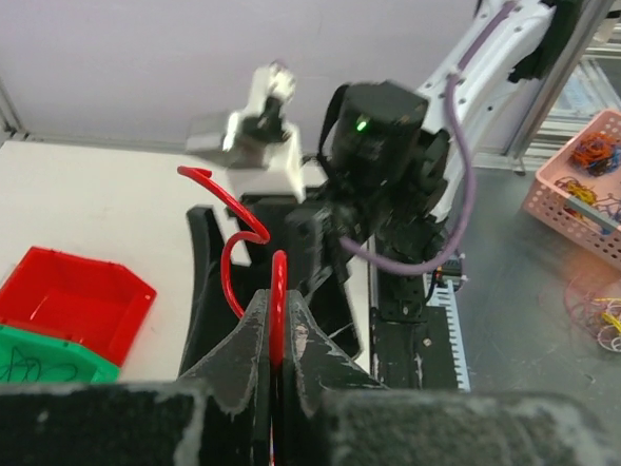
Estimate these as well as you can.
distance from camera to pixel (407, 85)? Use centimeters.
about 83.0 centimetres
Is pixel (458, 321) more in the foreground than pixel (198, 257)? (yes/no)
no
which one is more distant pixel (284, 101) or pixel (356, 51)
pixel (356, 51)
